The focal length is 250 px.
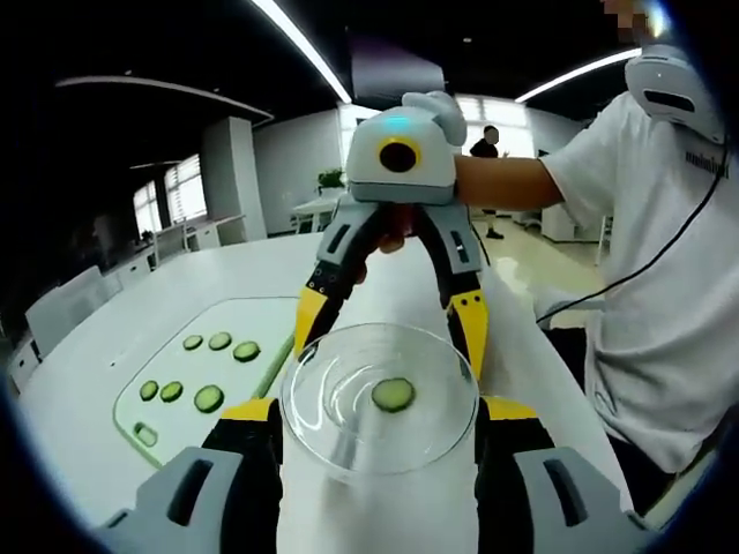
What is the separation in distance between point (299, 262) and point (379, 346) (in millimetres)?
409

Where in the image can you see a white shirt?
(658, 264)

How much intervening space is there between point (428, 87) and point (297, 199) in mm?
4219

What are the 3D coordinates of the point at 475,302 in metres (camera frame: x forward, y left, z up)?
(0.139, -0.059, -0.013)

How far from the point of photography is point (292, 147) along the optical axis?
163.61 inches

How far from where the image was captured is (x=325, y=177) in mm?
2673

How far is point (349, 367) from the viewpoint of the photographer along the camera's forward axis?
0.503 ft

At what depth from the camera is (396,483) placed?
108mm

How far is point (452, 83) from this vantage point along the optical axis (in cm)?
330.4

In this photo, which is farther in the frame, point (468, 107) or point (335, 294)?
point (468, 107)

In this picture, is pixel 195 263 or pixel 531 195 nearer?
pixel 531 195

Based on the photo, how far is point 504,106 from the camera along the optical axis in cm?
344.1

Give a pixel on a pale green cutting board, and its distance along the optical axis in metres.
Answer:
[173, 346], 0.236 metres

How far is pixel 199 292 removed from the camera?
424 millimetres

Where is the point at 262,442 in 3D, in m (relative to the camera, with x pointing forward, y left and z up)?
(0.066, 0.041, -0.057)

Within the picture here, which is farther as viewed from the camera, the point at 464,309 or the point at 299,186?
the point at 299,186

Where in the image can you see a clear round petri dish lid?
(335, 432)

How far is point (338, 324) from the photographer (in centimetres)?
28.0

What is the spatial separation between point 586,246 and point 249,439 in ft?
13.383

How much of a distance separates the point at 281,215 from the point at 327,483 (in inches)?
205.15
